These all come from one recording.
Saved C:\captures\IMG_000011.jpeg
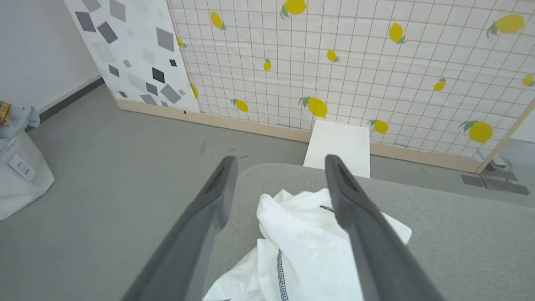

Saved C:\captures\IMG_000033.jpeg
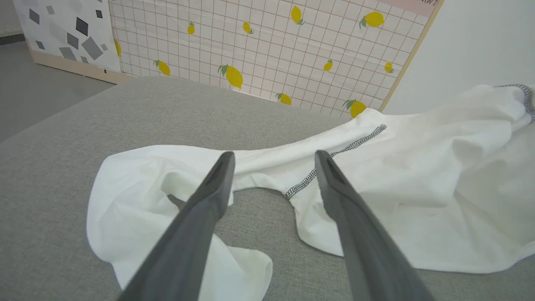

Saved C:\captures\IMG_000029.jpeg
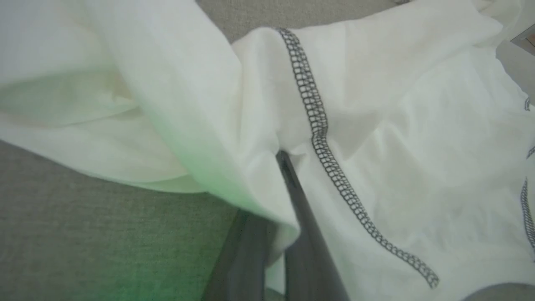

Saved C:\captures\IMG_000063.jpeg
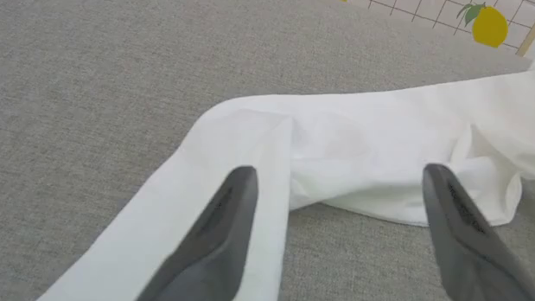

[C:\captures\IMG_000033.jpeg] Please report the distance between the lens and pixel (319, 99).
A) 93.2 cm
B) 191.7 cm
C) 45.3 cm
A)
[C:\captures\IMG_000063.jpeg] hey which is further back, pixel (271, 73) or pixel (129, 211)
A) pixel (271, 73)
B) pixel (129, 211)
A)
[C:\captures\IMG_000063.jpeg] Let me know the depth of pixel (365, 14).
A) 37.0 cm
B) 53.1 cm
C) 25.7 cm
A)
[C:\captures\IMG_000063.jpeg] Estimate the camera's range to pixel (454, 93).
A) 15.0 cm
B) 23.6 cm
B)
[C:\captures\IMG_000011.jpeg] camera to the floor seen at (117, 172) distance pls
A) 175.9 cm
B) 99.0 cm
B)
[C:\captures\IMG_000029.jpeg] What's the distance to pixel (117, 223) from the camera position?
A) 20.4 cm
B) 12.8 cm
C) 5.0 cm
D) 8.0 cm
D)
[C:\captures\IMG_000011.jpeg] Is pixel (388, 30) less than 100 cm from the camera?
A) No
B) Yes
B)
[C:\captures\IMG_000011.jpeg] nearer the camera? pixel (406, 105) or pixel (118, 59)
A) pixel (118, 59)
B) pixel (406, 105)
B)
